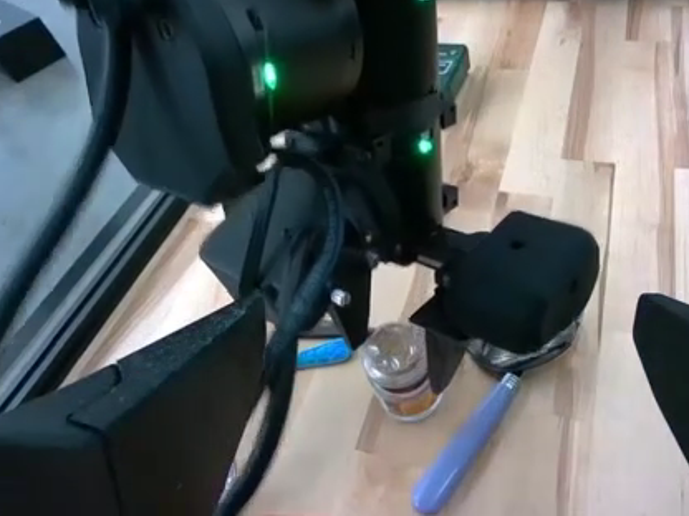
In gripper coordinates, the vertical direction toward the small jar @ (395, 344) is down.
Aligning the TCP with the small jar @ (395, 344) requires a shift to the left.
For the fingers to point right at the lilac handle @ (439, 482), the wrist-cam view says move down.
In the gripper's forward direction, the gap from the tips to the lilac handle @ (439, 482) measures 0.129 metres.
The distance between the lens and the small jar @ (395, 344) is 0.296 metres.
